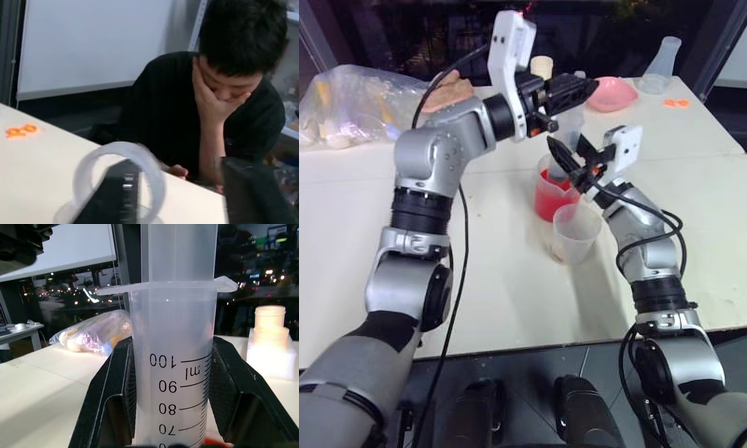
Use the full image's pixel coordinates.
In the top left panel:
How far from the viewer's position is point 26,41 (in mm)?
999

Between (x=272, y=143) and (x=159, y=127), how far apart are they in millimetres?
315

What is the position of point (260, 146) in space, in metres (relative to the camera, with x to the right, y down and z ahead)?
(0.297, 0.095, 0.850)

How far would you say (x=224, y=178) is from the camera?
0.094 metres

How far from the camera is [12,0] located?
3.037 ft

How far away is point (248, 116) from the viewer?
2.744 ft

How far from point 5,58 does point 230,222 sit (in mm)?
1010

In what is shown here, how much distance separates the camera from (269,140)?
853mm

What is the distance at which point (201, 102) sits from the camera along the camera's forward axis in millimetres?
733

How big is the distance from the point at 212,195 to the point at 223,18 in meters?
0.354

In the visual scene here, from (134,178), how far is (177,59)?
2.772 feet

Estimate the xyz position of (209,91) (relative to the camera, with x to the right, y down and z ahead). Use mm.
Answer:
(130, -42, 708)

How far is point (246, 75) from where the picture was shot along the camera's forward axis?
0.644 metres

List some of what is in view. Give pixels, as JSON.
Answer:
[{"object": "plunger ring", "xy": [83, 176]}]

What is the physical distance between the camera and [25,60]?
3.339 feet
